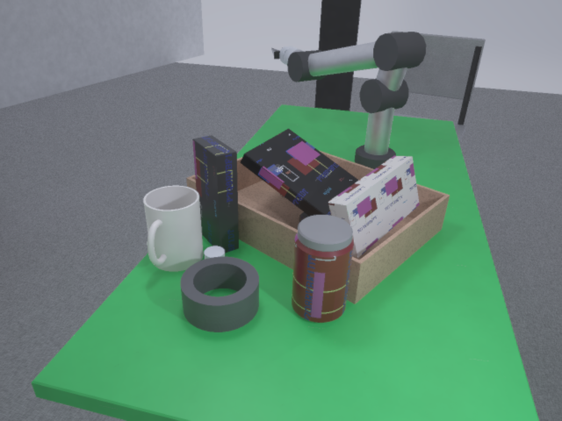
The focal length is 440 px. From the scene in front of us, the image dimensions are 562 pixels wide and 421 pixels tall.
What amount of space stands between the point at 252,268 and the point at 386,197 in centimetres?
25.1

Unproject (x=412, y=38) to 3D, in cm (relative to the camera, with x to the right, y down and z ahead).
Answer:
(28.1, -36.9, 94.9)

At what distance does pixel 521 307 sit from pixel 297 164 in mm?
1316

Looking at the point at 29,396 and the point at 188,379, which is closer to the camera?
the point at 188,379

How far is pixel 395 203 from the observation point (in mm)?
747

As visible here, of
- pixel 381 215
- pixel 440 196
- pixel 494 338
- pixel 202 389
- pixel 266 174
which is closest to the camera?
pixel 202 389

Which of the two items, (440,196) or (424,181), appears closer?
(440,196)

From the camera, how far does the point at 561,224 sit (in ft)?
7.40

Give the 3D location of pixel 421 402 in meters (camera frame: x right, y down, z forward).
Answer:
(0.165, 0.225, 0.521)

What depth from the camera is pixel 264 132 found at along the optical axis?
52.09 inches

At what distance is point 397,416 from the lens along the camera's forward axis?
504mm

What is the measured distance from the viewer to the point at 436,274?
73.7 cm

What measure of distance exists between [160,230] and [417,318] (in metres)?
0.41

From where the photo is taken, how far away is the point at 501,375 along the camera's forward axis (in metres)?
0.56

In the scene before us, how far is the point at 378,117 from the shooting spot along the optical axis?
1049mm

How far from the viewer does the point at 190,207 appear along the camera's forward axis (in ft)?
2.24

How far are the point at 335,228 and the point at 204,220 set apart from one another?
0.954ft

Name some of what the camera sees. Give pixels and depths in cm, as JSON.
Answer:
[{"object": "jar", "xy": [321, 267], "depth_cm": 57.6}, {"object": "mug", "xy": [174, 227], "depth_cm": 68.4}, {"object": "box", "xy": [217, 191], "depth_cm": 70.9}]
